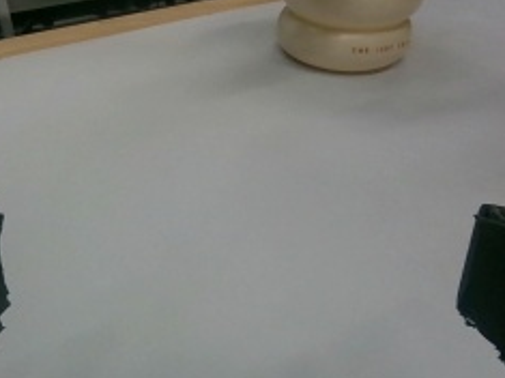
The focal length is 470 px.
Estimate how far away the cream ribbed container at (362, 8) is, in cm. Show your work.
True size ~ 9.1 cm
Edges: (284, 8), (415, 8)
Size in the image = 415 - 284 = 131 px
Depth = focal length * true size / size in the image = 470 * 9.1 / 131 = 32.6 cm
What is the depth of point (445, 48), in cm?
38.4
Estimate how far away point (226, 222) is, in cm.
22.8
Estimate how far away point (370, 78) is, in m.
0.345
